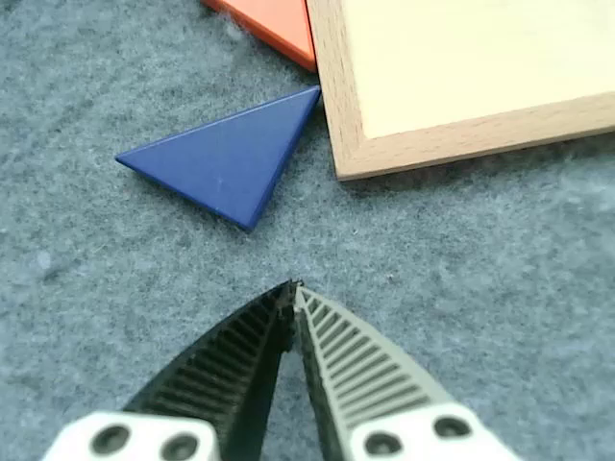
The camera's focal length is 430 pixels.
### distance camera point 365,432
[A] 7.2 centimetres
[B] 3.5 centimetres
A

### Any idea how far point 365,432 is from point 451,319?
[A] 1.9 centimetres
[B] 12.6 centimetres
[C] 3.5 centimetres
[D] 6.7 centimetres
D

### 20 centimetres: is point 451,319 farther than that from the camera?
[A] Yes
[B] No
B

